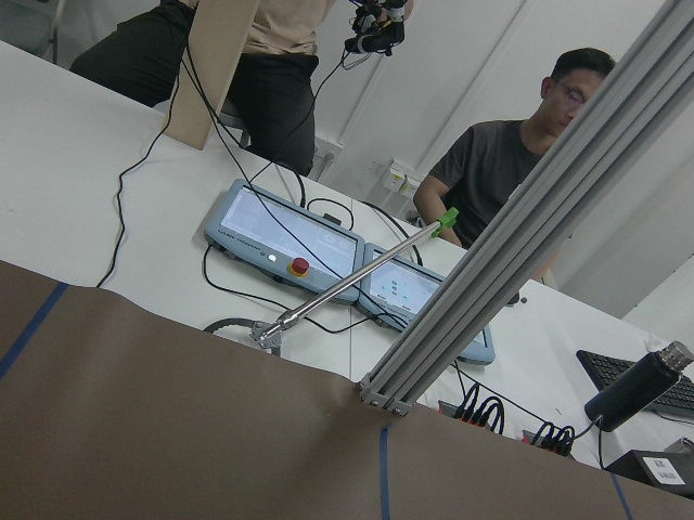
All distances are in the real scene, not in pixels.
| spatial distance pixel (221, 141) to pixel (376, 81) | 132.0 centimetres |
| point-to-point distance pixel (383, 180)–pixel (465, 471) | 206.9 centimetres |
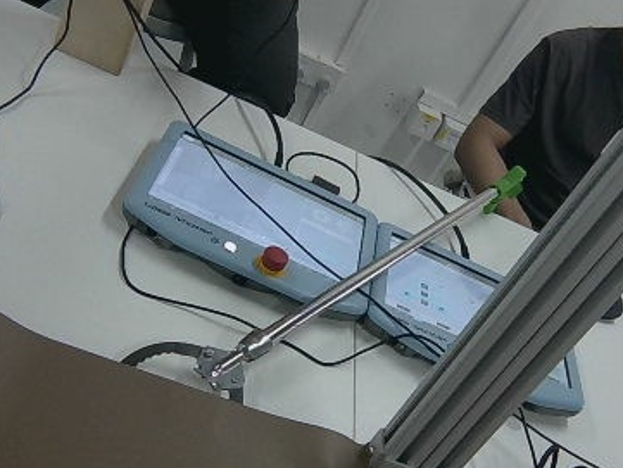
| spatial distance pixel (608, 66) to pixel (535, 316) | 126.2 centimetres |
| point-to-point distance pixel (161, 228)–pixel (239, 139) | 30.4 centimetres |
